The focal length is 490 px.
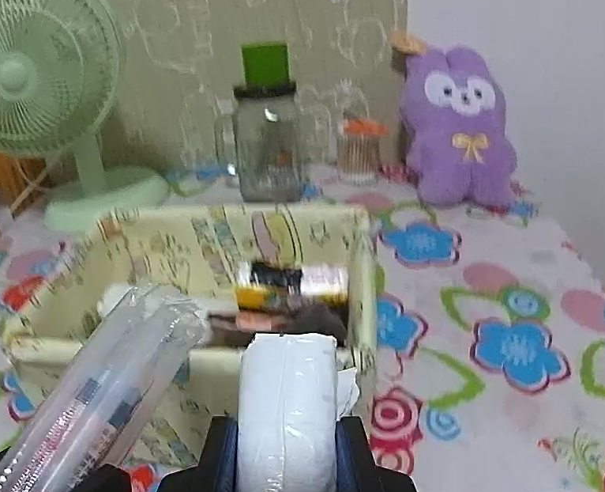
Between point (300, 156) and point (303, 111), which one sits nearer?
point (300, 156)

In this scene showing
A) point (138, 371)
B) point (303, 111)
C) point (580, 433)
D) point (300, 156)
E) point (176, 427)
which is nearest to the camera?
point (138, 371)

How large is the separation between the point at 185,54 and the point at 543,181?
566 mm

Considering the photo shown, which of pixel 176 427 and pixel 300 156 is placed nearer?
pixel 176 427

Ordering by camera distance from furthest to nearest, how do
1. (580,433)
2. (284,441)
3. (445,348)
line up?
(445,348)
(580,433)
(284,441)

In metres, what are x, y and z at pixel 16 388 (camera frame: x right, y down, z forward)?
(-0.224, 0.106, 0.322)

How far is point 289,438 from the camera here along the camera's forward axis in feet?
0.35

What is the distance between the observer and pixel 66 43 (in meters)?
0.41

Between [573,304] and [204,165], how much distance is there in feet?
1.74

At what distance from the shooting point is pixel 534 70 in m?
0.62

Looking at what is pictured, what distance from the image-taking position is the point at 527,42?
0.60 m

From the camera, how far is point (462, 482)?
0.807 ft

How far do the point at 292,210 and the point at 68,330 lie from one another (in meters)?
0.17

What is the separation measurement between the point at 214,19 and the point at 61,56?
0.826 ft

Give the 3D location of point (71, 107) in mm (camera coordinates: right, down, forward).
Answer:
(-238, -152, 455)

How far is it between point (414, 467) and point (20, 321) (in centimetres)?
24.2

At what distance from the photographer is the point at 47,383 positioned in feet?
0.76

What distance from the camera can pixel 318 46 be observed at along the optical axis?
62.5 centimetres

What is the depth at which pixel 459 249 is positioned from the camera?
1.556ft

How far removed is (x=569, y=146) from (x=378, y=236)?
0.40m

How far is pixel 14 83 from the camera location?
0.42m

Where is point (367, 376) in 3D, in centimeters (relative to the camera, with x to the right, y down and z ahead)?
(2.9, 5.7, 20.8)

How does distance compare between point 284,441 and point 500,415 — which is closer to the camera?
point 284,441
